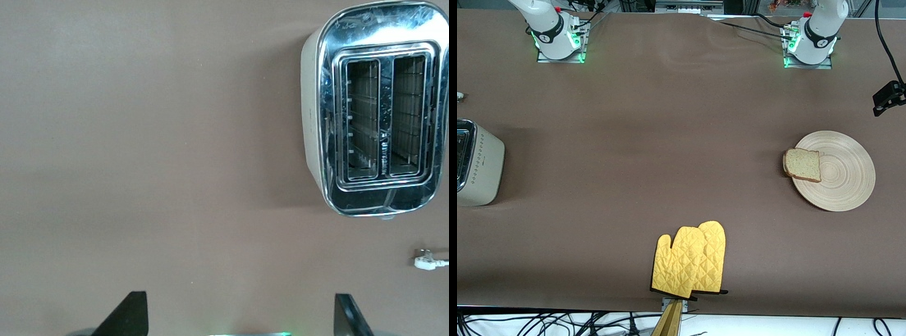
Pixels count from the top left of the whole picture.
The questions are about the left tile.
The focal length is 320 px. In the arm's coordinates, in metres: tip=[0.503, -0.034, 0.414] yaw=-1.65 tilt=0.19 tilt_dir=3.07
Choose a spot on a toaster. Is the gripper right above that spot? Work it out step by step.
Toaster: at (382, 110)
Where the gripper would land: (255, 149)
Error right in the image ≈ 0.151 m
Error up in the image ≈ 0.078 m
Image right, in the arm's axes = (cos(yaw), sin(yaw)) = (cos(-1.65), sin(-1.65)) = (-0.079, -0.997)
Image up, in the arm's axes = (-sin(yaw), cos(yaw)) = (0.997, -0.079)
Move = error right · image right + error up · image up = 0.151 · (-0.079, -0.997) + 0.078 · (0.997, -0.079) = (0.066, -0.157) m
Target = tip + move = (0.503, -0.034) + (0.066, -0.157) = (0.569, -0.191) m
Distance to move = √(0.066² + (-0.157)²) = 0.170 m
Lined up (within 0.02 m)? 0.170 ≥ 0.02, so no
